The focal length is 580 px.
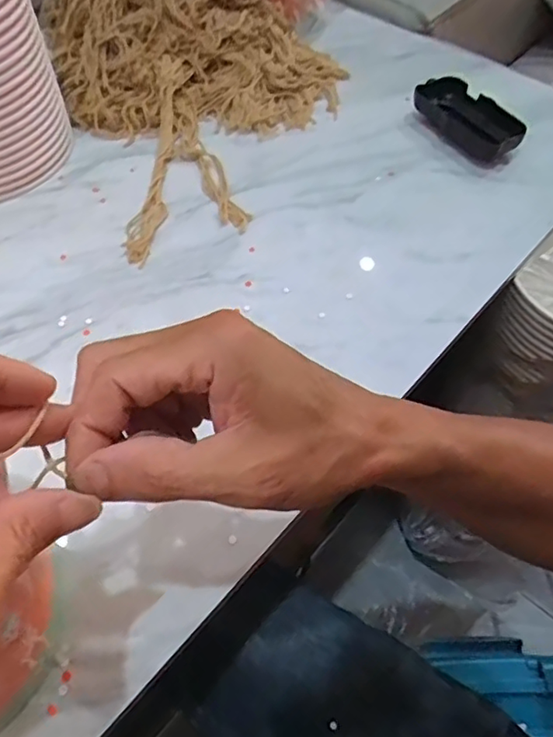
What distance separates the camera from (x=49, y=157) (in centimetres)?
52.3

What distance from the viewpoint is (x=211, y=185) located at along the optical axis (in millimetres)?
511

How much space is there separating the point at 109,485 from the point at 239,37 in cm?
52.6

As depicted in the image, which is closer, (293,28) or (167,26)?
(167,26)

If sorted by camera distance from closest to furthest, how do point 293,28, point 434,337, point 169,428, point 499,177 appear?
point 169,428 → point 434,337 → point 499,177 → point 293,28

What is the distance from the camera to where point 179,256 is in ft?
1.54

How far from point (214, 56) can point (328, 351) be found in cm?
33.6

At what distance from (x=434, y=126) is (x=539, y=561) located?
1.322 feet

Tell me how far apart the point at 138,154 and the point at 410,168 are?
249 millimetres

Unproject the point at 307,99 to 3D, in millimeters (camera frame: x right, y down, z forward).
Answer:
(30, -269, 583)

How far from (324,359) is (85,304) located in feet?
0.60

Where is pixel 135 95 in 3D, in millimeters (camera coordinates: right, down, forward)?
(-135, -261, 554)

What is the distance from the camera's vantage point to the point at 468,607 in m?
0.90

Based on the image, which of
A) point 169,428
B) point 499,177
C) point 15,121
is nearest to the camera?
point 169,428

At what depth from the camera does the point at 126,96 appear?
55.1cm

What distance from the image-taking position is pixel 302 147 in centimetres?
54.8

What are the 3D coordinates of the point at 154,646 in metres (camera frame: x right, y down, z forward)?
(-0.064, 0.146, 0.303)

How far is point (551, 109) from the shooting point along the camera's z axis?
1.865ft

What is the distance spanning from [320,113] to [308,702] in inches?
20.73

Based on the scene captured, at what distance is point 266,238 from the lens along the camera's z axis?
1.547 feet

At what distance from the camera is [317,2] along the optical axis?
0.62 meters

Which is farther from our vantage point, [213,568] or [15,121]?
[15,121]

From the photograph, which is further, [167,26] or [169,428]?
[167,26]
